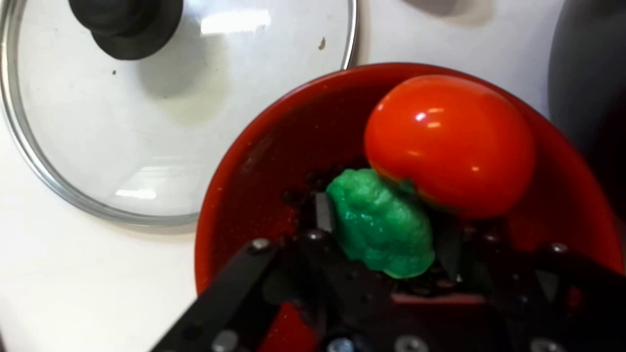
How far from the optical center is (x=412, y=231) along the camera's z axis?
0.466 feet

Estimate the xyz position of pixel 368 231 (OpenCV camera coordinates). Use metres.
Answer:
(0.023, 0.023, 0.146)

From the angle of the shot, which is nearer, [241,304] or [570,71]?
[241,304]

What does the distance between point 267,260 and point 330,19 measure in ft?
0.502

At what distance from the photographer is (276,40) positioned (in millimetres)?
213

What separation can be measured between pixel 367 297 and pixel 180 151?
0.171m

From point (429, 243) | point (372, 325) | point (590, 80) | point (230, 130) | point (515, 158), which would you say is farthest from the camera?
point (230, 130)

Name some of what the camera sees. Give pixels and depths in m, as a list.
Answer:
- round white table [54,288]: 0.244 m

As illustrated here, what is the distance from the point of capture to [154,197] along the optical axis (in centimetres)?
22.6

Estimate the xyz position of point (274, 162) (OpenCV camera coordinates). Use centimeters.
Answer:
(-1.9, -0.7, 17.3)

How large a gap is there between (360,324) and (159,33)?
0.589 ft

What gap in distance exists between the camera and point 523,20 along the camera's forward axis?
0.611 ft

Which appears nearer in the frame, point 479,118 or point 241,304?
point 241,304

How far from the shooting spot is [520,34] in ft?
0.611

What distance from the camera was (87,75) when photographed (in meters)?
0.241

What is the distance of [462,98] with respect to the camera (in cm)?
12.2

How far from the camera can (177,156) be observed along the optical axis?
0.734 ft
